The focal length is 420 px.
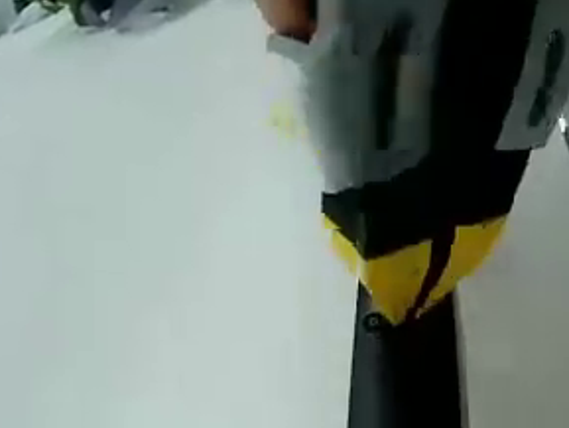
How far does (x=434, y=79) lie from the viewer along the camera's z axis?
76mm

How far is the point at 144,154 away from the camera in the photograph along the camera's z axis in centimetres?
26.4

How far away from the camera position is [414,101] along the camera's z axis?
0.255 ft

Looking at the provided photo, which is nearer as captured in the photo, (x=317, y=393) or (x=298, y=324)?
(x=317, y=393)

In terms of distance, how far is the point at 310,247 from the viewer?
18.9 centimetres

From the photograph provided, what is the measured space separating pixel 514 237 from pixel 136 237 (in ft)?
0.63

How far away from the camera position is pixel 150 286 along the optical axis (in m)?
0.18

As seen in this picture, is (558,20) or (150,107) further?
(150,107)

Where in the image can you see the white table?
(54, 363)

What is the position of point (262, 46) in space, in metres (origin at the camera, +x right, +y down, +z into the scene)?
(-0.029, -0.160, 0.380)

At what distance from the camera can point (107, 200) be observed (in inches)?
9.27

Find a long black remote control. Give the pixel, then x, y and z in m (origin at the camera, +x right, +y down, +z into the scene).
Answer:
(406, 411), at (0.037, 0.063, 0.117)

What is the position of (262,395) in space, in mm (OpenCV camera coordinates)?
(-10, 64, 141)

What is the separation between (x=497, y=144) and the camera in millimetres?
94

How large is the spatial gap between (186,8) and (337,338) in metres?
0.54

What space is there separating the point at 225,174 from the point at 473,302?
0.15 m

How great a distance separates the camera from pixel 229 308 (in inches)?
6.70

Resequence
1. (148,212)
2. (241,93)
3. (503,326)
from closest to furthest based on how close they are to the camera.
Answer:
(503,326) < (148,212) < (241,93)

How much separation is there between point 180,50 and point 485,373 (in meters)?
0.40
